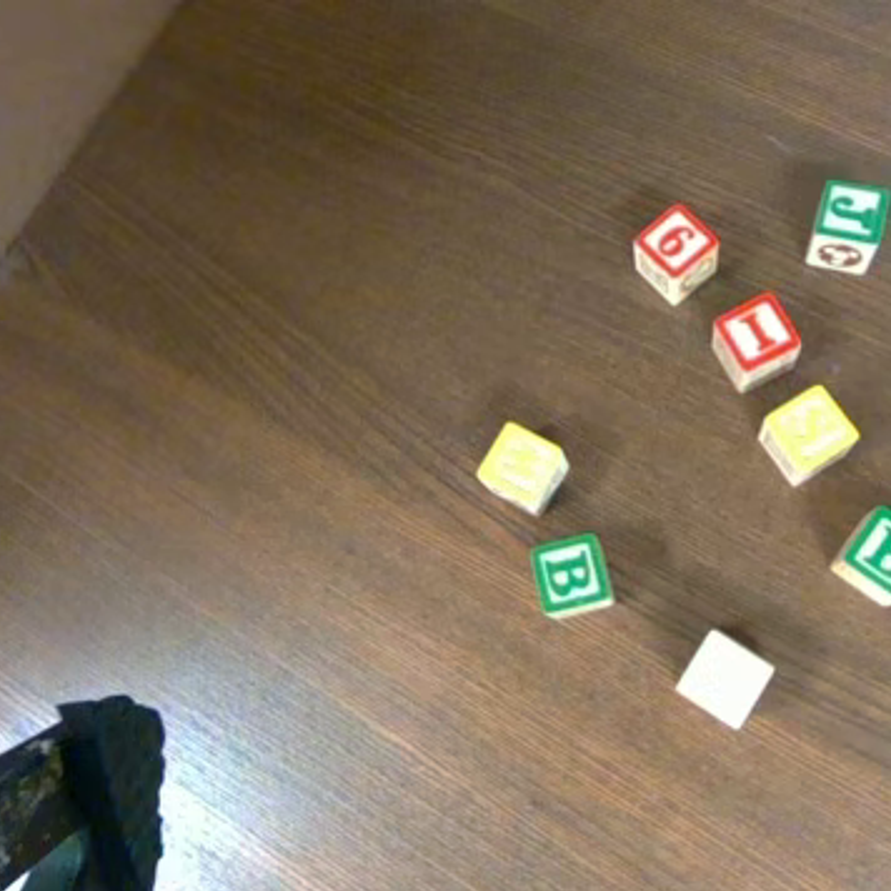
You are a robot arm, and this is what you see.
Question: Reading this image like a line of Arabic text, which would you reach first, the pale yellow cube located at [807, 429] or the green-lettered block located at [569, 561]?
Answer: The pale yellow cube.

Question: Seen from the camera, in which direction would pushing the green-lettered block located at [569, 561] sideways first bring it nearer to the pale yellow cube located at [807, 429]: left or right?
Answer: Right.

